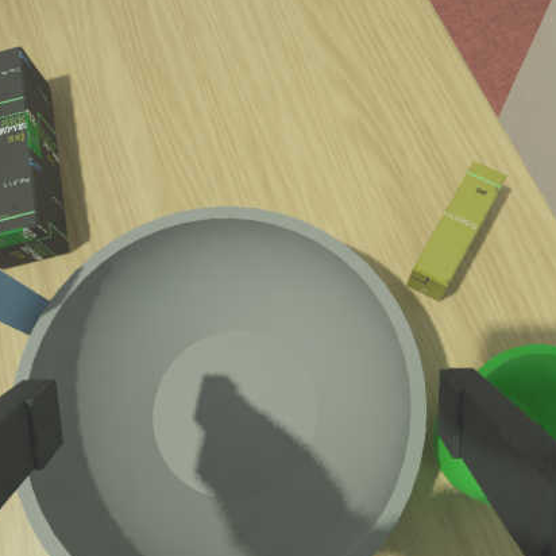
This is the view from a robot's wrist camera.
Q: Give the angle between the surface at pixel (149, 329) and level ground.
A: 39 deg.
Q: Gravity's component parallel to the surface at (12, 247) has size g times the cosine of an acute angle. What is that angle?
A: 0 deg.
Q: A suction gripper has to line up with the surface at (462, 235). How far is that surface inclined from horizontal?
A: 0 deg.
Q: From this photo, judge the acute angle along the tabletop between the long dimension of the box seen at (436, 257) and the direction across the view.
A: 59 deg.
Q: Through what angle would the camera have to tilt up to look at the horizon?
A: 69 deg.
